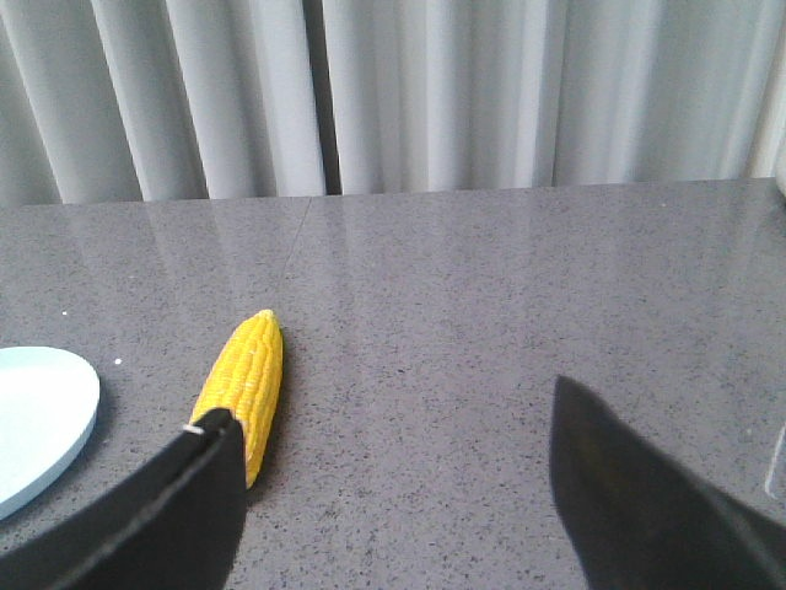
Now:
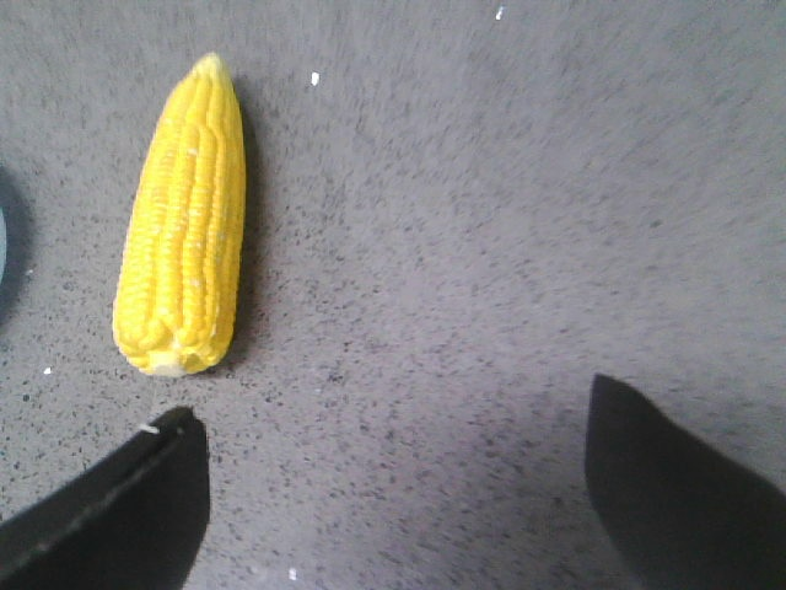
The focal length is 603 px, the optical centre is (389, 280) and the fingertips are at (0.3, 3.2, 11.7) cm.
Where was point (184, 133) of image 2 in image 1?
[247, 343]
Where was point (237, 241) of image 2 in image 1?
[271, 411]
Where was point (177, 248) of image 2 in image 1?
[235, 402]
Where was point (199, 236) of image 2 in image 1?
[249, 397]
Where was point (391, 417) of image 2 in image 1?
[370, 540]
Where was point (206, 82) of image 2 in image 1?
[264, 320]
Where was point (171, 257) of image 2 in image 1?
[230, 405]
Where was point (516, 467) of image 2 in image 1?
[464, 575]
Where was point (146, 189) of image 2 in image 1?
[217, 371]
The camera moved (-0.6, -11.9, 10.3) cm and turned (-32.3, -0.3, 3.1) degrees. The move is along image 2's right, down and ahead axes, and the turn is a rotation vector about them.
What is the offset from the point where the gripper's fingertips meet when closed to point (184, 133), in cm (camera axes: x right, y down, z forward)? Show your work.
Same point in image 1: (247, 343)
Lens distortion: small
Corrected for the turn = (247, 343) rotated by (32.3, 0.3, -3.1) degrees = (230, -9)
Shift in y = -9 - 133 = -142 px
Pixels from centre = -9 - 280 = -289 px
Depth = (focal length * move down - pixels from centre * move ahead) / shift = (603 * (-11.9) - (-289) * 10.3) / (-142) = (-7175.7 - (-2976.7)) / (-142) = -4199 / (-142) = 29.6 cm
Right of the camera = (x - centre x) * depth / focal length = (184 - 389) * 29.6 / 603 = -10.1 cm
Down from the camera = (y - centre y) * depth / focal length = (133 - 280) * 29.6 / 603 = -7.2 cm
From the fingertips = (right, down, depth) - fingertips = (-10.1, -7.2, 29.6) - (0.3, 3.2, 11.7) = (-10.4, -10.4, 17.9) cm
If I closed now, would that point be between the fingertips? no
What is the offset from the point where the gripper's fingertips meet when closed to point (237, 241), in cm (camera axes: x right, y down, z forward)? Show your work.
Same point in image 1: (271, 411)
Lens distortion: small
Corrected for the turn = (271, 411) rotated by (32.3, 0.3, -3.1) degrees = (268, 67)
Shift in y = 67 - 241 = -174 px
Pixels from centre = 67 - 280 = -213 px
Depth = (focal length * move down - pixels from centre * move ahead) / shift = (603 * (-11.9) - (-213) * 10.3) / (-174) = (-7175.7 - (-2193.9)) / (-174) = -4981.8 / (-174) = 28.6 cm
Right of the camera = (x - centre x) * depth / focal length = (237 - 389) * 28.6 / 603 = -7.2 cm
Down from the camera = (y - centre y) * depth / focal length = (241 - 280) * 28.6 / 603 = -1.8 cm
From the fingertips = (right, down, depth) - fingertips = (-7.2, -1.8, 28.6) - (0.3, 3.2, 11.7) = (-7.5, -5.0, 16.9) cm
If I closed now, would that point be between the fingertips? no
